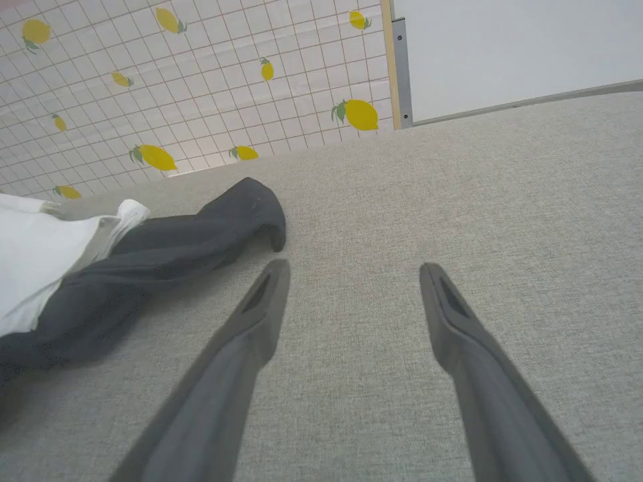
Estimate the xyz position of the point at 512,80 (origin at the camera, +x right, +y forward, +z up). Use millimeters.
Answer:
(587, 961, 494)

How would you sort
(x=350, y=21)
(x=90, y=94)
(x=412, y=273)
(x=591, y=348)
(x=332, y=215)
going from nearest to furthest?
(x=591, y=348) → (x=412, y=273) → (x=332, y=215) → (x=350, y=21) → (x=90, y=94)

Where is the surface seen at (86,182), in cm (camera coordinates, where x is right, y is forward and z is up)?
(-71.2, 102.7, 17.8)

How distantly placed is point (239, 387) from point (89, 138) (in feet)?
3.64

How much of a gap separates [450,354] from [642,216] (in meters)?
0.22

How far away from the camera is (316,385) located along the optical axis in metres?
0.17

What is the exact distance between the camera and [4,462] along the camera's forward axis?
17.9 cm

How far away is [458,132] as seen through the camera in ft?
1.12

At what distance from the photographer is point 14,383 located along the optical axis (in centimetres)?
22.1

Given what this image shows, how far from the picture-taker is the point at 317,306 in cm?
20.5

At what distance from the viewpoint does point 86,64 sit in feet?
2.64

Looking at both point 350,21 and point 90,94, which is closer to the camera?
point 350,21

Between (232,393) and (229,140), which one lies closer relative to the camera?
(232,393)

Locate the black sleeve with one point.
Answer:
[181,247]

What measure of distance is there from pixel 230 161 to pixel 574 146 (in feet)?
2.81

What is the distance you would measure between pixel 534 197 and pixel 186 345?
26.2cm

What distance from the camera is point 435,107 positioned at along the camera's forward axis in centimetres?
102.3

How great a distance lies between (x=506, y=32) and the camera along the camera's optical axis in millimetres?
878
